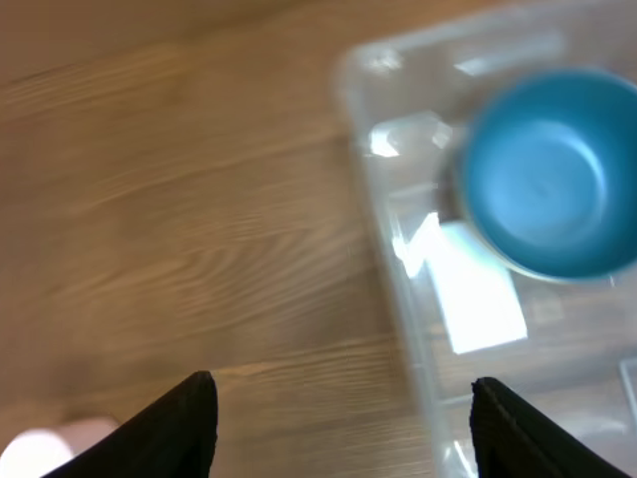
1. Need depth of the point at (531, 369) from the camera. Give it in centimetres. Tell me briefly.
Close to 39.8 cm.
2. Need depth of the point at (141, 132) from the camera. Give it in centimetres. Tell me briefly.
Close to 50.0 cm.
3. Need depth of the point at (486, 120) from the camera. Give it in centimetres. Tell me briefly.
Close to 35.2 cm.
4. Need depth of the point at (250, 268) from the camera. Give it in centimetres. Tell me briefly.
Close to 45.9 cm.
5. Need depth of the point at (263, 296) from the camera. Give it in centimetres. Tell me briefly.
Close to 45.3 cm.
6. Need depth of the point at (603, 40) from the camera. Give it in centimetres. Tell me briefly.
Close to 35.1 cm.
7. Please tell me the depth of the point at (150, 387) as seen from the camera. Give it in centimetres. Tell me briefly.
Roughly 46.4 cm from the viewpoint.
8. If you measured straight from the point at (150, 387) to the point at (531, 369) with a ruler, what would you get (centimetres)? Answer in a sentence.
It comes to 38.7 cm.
